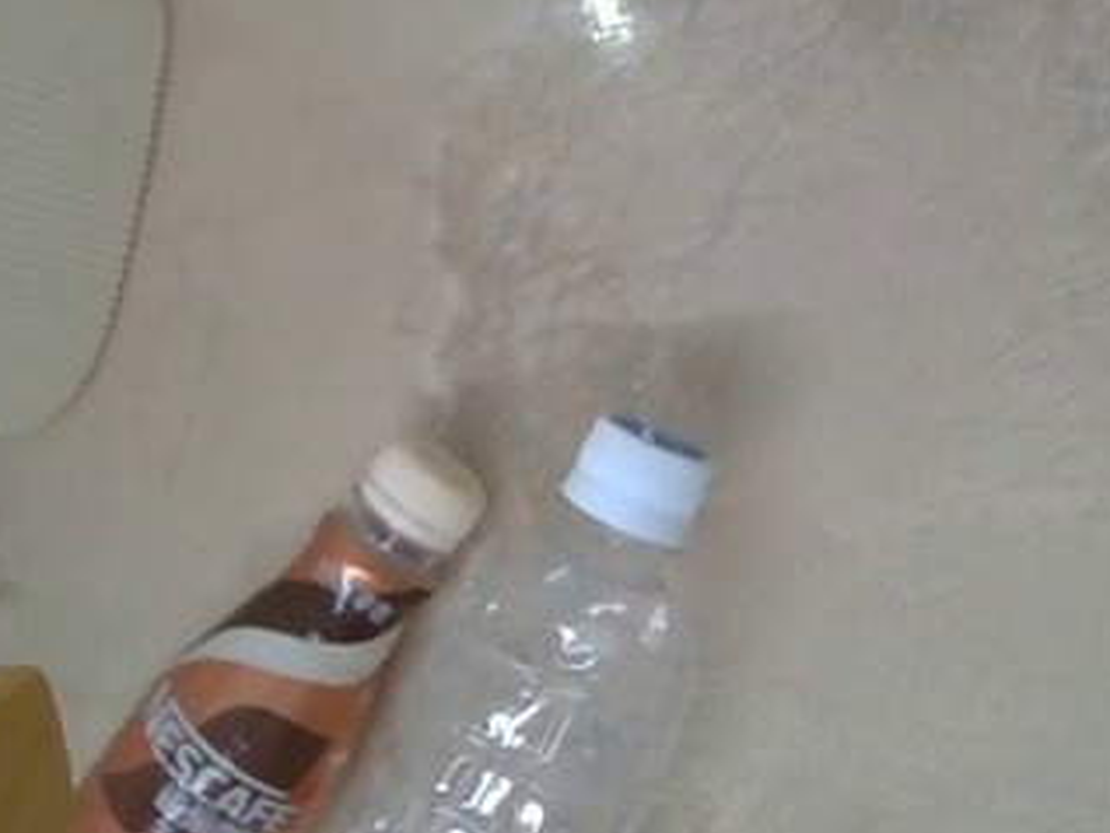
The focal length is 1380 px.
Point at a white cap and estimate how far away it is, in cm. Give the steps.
Location: (639, 481)
Edges: (584, 452), (699, 509)
Apparent size = sqrt((699 - 584)^2 + (509 - 452)^2) = 128 px
Physical size ≈ 2.9 cm
Depth = focal length * physical size / apparent size = 1380 * 2.9 / 128 = 31.3 cm
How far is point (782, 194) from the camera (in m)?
0.35
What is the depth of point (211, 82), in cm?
50.7
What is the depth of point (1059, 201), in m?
0.31
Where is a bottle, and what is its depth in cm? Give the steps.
Location: (232, 743)
Edges: (176, 662), (339, 770)
Apparent size = sqrt((339 - 176)^2 + (770 - 662)^2) = 196 px
Physical size ≈ 5.2 cm
Depth = focal length * physical size / apparent size = 1380 * 5.2 / 196 = 36.6 cm
